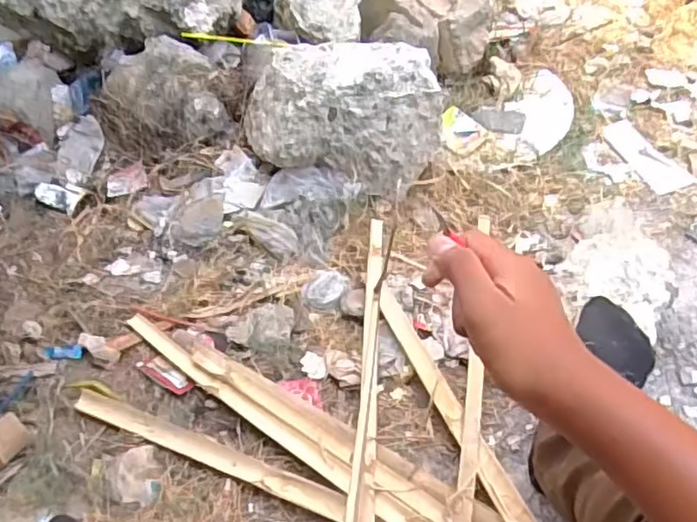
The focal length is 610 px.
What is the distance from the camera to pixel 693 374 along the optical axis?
2.835 ft

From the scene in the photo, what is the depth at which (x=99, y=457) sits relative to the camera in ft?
2.613

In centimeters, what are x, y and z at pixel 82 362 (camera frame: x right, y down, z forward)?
(-38.8, 14.8, 89.6)

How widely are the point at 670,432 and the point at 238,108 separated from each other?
1039 millimetres

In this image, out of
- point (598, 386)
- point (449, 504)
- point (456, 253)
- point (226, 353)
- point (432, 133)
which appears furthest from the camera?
point (432, 133)

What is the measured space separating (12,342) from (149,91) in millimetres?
511

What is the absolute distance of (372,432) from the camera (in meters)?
0.785

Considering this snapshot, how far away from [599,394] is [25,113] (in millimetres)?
1176

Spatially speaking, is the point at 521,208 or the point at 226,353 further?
the point at 521,208

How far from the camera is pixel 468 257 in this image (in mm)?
363

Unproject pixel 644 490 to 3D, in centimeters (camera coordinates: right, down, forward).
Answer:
(14.5, 11.3, 30.1)

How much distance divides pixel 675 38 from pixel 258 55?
0.901 m

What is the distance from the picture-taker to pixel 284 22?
4.264 ft

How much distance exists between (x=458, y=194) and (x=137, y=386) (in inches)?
24.49

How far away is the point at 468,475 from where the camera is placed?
73.8 cm

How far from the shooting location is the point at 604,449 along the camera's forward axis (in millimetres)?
313

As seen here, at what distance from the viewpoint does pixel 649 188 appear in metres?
1.091

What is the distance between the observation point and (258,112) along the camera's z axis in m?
1.115

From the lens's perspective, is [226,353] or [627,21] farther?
[627,21]

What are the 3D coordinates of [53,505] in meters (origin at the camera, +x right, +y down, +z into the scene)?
(-0.362, 0.301, 0.755)

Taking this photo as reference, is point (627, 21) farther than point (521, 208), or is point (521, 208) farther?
point (627, 21)

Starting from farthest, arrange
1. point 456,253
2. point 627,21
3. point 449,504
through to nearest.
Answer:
1. point 627,21
2. point 449,504
3. point 456,253

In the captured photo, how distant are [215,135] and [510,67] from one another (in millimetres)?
608
